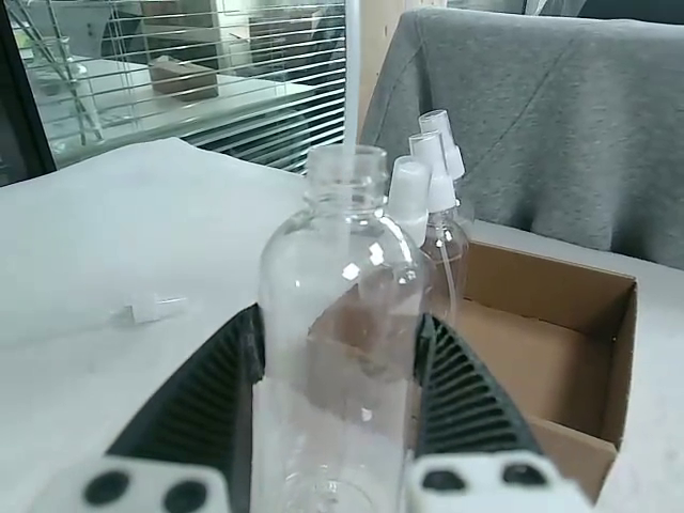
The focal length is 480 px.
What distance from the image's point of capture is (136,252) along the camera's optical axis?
436 millimetres

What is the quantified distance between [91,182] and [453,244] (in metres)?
0.47

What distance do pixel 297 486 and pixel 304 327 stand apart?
0.06 metres

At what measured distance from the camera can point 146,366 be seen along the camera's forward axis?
0.32m

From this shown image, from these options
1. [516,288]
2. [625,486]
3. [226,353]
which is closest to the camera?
[226,353]

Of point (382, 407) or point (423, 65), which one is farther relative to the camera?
point (423, 65)

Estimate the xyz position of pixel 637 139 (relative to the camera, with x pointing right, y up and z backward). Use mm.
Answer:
(245, 100, -413)

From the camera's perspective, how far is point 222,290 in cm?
38.8

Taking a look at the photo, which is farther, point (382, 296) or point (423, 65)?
point (423, 65)

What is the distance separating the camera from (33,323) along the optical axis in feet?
1.15

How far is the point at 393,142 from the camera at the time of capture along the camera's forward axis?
55.7cm

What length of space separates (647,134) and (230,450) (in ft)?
1.45

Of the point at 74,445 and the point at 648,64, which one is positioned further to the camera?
the point at 648,64

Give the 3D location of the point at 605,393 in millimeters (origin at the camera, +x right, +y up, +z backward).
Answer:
(162, -87, -309)

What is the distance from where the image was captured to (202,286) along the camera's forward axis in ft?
1.28

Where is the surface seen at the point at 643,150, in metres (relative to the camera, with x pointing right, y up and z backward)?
(0.251, 0.092, -0.415)

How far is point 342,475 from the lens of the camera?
0.14 metres

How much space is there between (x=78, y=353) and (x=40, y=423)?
0.190 ft

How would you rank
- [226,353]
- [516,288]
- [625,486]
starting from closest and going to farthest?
[226,353]
[625,486]
[516,288]

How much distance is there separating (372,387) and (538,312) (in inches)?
10.60

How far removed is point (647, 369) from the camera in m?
0.33

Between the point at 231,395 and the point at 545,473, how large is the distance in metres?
0.06

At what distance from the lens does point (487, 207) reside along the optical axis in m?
0.53
